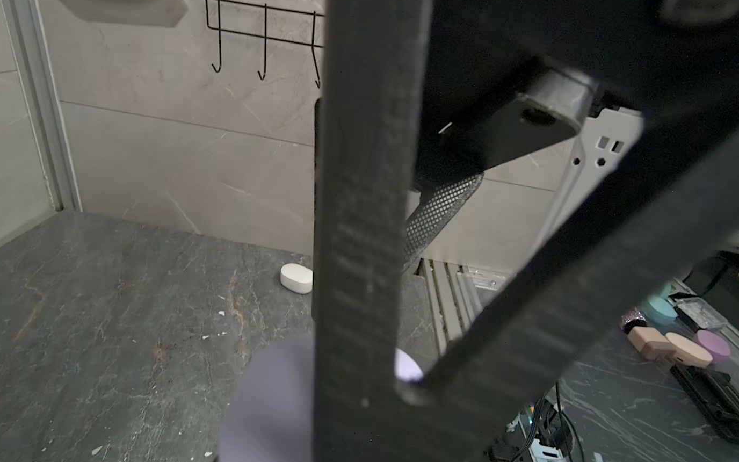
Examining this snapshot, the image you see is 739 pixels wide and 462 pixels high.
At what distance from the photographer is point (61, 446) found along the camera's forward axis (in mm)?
320

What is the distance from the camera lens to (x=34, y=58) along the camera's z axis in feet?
1.832

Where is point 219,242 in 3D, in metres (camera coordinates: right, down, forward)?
(-0.283, 0.019, 0.655)

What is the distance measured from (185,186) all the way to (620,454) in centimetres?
77.5

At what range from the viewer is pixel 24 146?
1.917 feet

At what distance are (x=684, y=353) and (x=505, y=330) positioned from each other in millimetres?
742

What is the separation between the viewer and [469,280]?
2.321ft

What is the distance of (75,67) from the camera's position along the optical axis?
1.923 feet

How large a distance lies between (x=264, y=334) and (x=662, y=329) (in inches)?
26.63

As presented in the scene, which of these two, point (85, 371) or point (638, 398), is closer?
point (85, 371)

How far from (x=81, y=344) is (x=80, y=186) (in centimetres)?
42.0

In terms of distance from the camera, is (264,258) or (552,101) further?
(264,258)

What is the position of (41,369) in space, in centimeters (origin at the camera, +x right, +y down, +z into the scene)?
(-37.6, 14.8, 37.7)

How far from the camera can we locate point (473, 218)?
2.301 feet

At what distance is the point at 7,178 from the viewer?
1.831ft

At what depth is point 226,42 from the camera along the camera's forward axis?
0.566 m

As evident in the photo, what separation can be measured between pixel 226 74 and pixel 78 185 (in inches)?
15.76

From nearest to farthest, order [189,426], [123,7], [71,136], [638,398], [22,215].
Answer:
[123,7] < [189,426] < [638,398] < [22,215] < [71,136]

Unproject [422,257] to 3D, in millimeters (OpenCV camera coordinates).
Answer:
(105, 50, 742)

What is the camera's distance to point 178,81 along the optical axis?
0.597m

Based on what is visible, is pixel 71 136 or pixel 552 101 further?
pixel 71 136

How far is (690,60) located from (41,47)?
830mm

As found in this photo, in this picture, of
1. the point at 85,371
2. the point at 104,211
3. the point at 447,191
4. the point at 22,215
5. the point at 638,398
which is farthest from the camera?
the point at 104,211
